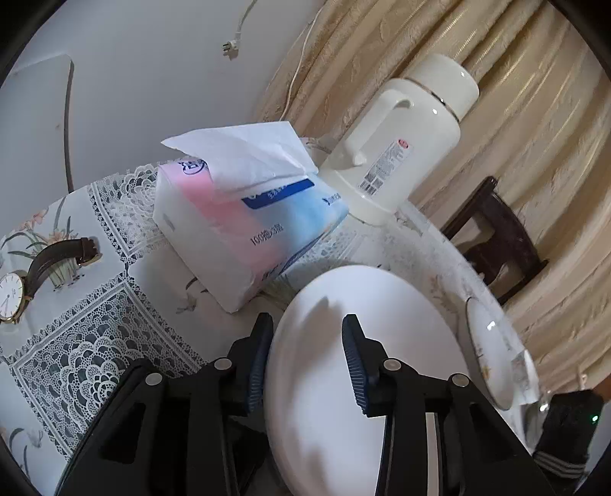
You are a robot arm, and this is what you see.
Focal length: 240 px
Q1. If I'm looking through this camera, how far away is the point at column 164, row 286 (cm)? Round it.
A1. About 12 centimetres from the camera.

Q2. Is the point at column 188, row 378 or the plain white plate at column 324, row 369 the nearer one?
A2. Going with the point at column 188, row 378.

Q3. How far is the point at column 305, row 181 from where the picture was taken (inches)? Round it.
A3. Close to 7 inches.

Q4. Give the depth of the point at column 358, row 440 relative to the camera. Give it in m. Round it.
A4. Close to 0.11 metres.

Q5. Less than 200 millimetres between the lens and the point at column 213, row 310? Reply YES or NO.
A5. YES

